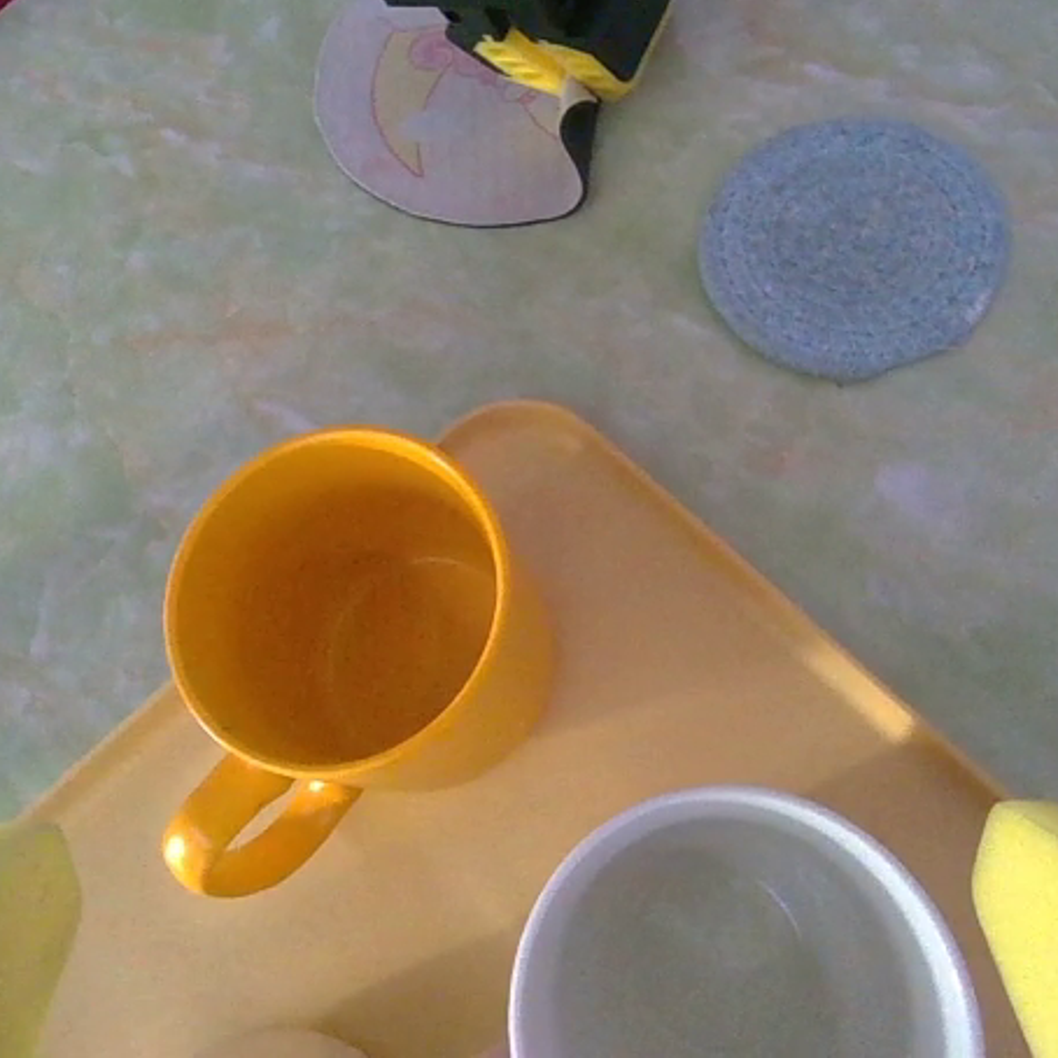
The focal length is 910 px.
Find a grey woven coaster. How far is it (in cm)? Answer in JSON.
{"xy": [856, 248], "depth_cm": 32.0}
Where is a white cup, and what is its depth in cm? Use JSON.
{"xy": [746, 944], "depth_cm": 24.5}
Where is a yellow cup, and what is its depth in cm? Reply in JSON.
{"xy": [341, 614], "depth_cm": 29.5}
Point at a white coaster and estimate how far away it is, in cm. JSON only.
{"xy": [443, 101], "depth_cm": 38.2}
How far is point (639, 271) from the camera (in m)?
0.34
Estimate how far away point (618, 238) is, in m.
0.34
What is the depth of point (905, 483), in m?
0.29
